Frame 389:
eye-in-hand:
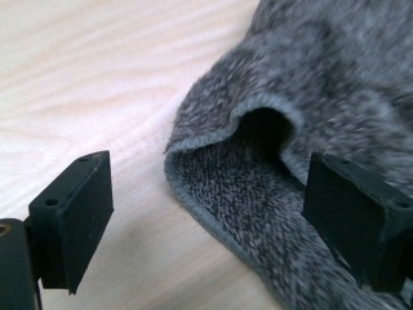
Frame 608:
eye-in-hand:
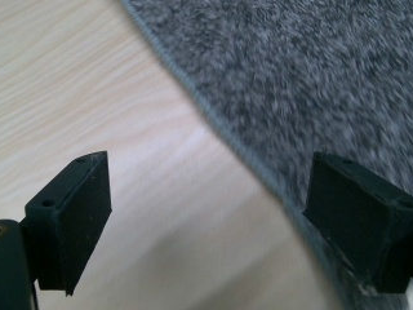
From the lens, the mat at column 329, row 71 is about 156 millimetres away.
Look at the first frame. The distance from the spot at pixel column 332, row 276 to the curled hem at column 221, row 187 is 52 millimetres.
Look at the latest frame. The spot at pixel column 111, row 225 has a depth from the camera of 129 millimetres.
